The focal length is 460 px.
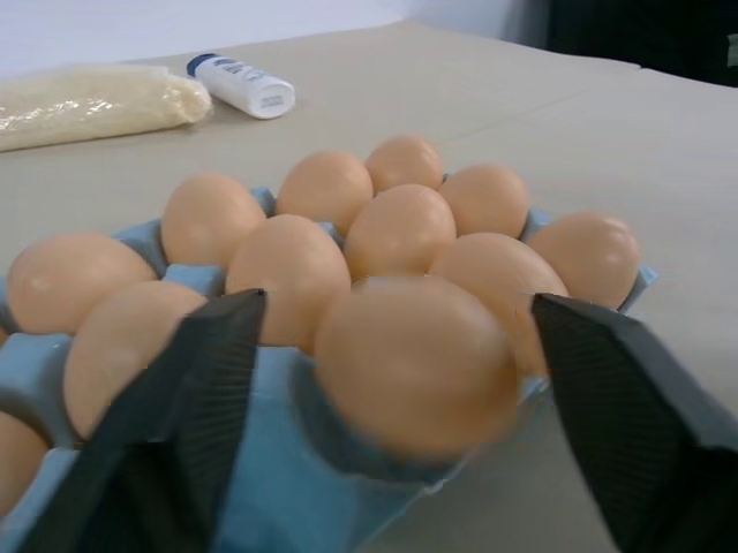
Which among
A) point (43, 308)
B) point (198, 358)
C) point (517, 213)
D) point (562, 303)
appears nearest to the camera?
point (198, 358)

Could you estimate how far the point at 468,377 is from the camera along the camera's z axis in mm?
94

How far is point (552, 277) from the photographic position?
0.135 m

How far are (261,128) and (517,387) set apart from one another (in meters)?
0.326

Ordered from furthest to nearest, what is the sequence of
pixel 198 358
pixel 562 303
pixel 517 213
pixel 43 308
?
pixel 517 213
pixel 43 308
pixel 562 303
pixel 198 358

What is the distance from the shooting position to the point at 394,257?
6.14 inches

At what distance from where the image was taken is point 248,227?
6.50 inches

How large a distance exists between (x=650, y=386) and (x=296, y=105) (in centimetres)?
39.7

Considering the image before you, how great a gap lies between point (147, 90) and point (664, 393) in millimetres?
373

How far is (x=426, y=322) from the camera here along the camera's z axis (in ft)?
0.326

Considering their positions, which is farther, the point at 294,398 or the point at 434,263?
the point at 434,263

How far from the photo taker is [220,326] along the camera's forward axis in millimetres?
79

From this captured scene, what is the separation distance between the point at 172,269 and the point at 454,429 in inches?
4.23

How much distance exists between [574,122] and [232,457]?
1.389 ft

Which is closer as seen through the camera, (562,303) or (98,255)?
(562,303)

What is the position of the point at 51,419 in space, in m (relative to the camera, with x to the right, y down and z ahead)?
(-0.079, 0.035, 0.112)

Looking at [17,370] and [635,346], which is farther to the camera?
[17,370]

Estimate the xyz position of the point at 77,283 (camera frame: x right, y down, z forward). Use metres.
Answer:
(-0.085, 0.002, 0.132)

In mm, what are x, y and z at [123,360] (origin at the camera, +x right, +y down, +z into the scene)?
(-58, 20, 108)

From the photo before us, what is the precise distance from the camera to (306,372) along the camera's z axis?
10.8 cm

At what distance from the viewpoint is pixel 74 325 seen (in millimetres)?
130

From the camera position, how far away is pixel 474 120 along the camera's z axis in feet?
1.301

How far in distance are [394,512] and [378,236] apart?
0.089m
